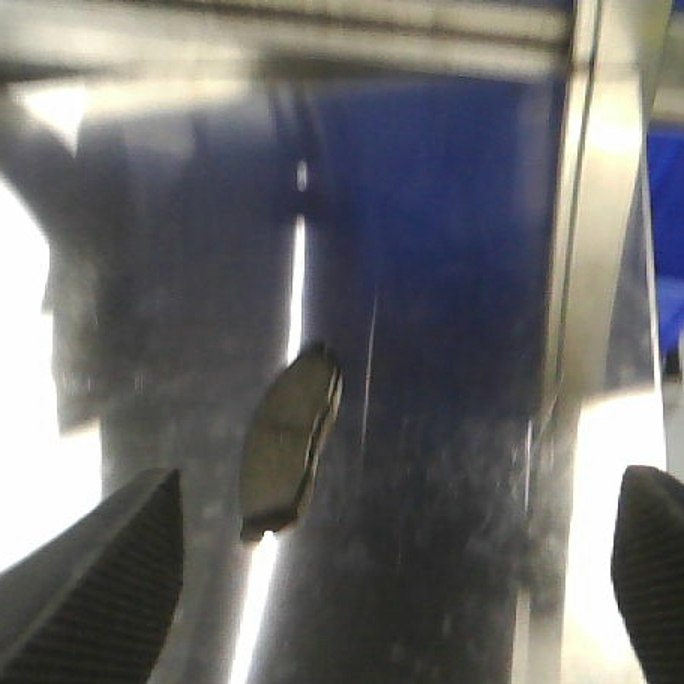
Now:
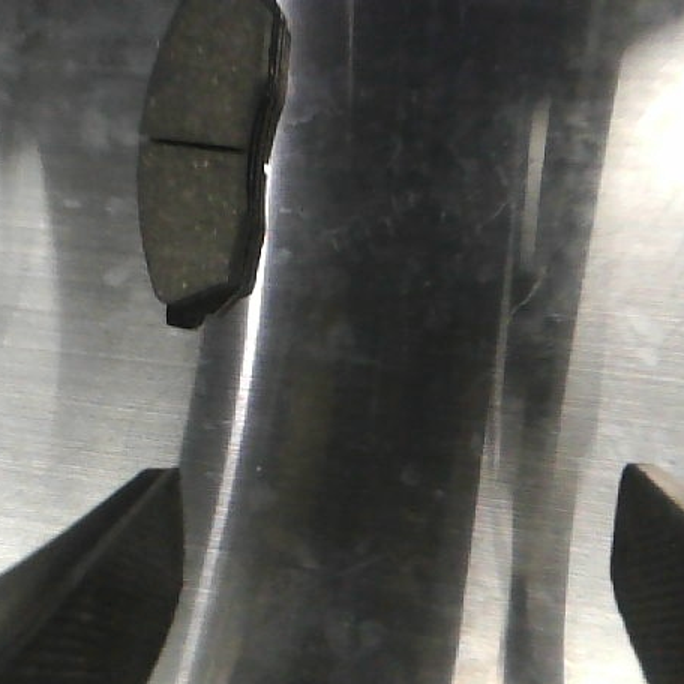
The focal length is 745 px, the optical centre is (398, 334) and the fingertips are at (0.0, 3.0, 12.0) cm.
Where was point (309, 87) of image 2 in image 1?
[348, 410]
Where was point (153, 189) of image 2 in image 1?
[252, 450]
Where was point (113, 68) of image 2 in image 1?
[238, 396]
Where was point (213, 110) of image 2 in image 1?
[296, 412]
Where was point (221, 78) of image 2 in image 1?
[303, 396]
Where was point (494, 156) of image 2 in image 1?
[460, 448]
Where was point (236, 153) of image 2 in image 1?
[306, 434]
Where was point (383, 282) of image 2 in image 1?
[387, 516]
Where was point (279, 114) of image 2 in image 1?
[331, 420]
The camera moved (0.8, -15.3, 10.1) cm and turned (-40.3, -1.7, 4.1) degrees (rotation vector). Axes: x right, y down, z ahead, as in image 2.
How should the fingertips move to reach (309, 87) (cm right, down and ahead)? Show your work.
Same point in image 1: (348, 410)
Lens distortion: small
Corrected for the turn = (348, 410) rotated by (40.3, 1.7, -4.1) degrees = (348, -173)
Disparity in y = -173 - 87 = -260 px
Pixels from centre = -173 - 334 = -507 px
Depth = (focal length * move down - pixels from centre * move ahead) / disparity = (745 * (-15.3) - (-507) * 10.1) / (-260) = (-11398.5 - (-5120.7)) / (-260) = -6277.8 / (-260) = 24.1 cm
Right of the camera = (x - centre x) * depth / focal length = (309 - 398) * 24.1 / 745 = -2.9 cm
Down from the camera = (y - centre y) * depth / focal length = (87 - 334) * 24.1 / 745 = -8.0 cm
Offset = (right, down, depth) - fingertips = (-2.9, -8.0, 24.1) - (0.0, 3.0, 12.0) = (-2.9, -11.0, 12.1) cm
Between the fingers? no
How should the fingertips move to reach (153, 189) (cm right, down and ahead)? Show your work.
Same point in image 1: (252, 450)
Lens distortion: small
Corrected for the turn = (252, 450) rotated by (40.3, 1.7, -4.1) degrees = (244, -108)
Disparity in y = -108 - 189 = -297 px
Pixels from centre = -108 - 334 = -442 px
Depth = (focal length * move down - pixels from centre * move ahead) / disparity = (745 * (-15.3) - (-442) * 10.1) / (-297) = (-11398.5 - (-4464.2)) / (-297) = -6934.3 / (-297) = 23.3 cm
Right of the camera = (x - centre x) * depth / focal length = (153 - 398) * 23.3 / 745 = -7.7 cm
Down from the camera = (y - centre y) * depth / focal length = (189 - 334) * 23.3 / 745 = -4.5 cm
Offset = (right, down, depth) - fingertips = (-7.7, -4.5, 23.3) - (0.0, 3.0, 12.0) = (-7.7, -7.5, 11.3) cm
Between the fingers? no
